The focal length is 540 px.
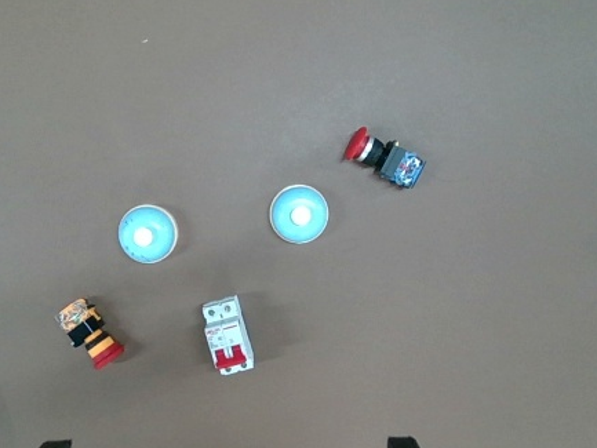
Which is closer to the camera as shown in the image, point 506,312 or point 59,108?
point 59,108

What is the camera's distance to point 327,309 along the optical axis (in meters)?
0.603

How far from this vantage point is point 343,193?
595 millimetres

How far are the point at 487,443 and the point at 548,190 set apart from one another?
300 mm

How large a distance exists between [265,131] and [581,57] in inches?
13.71

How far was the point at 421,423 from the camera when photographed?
0.620 metres

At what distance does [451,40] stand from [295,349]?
0.377 meters

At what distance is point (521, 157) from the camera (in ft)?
1.981

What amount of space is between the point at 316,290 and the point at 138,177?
9.18 inches

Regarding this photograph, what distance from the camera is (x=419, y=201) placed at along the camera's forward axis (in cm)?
60.1

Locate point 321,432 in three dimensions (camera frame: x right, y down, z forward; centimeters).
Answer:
(2.7, 24.4, 61.3)

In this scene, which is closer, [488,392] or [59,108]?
[59,108]

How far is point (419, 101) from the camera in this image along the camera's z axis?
59.3cm

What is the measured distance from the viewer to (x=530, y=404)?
2.056ft

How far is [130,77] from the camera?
57.0 cm

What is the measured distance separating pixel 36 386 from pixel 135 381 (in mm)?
116

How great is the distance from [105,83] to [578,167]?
0.524 metres

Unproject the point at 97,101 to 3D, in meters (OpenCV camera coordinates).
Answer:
(-0.217, -0.132, 0.569)

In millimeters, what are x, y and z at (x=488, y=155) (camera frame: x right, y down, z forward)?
(207, -75, 601)

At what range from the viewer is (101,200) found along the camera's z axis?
578mm
